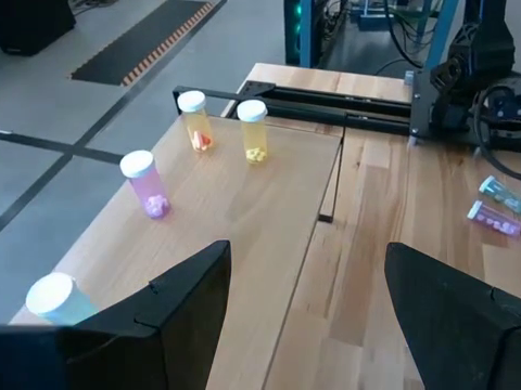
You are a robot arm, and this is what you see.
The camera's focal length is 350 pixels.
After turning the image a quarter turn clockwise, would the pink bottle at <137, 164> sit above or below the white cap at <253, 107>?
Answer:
above
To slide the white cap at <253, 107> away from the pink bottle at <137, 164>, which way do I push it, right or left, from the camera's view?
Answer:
right
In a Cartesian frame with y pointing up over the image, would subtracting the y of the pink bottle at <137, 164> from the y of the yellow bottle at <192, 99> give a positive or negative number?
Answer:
positive
